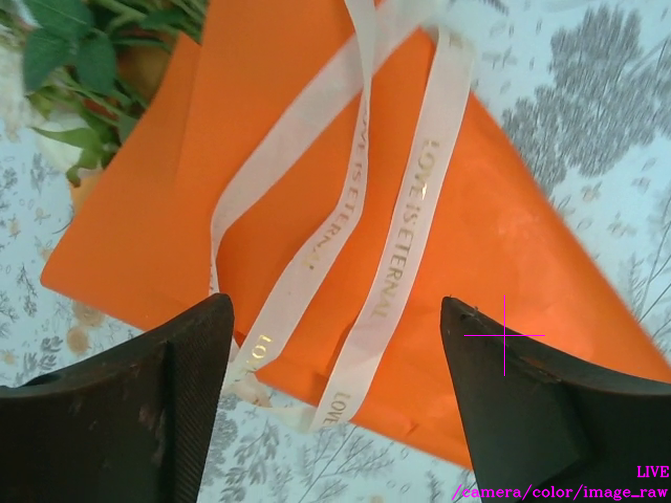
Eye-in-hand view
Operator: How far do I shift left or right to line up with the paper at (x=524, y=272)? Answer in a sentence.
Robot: I'd say 11.2 cm right.
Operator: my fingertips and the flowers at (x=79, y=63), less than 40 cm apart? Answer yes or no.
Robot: yes
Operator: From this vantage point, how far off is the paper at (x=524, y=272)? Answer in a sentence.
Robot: The depth is 24.2 cm.
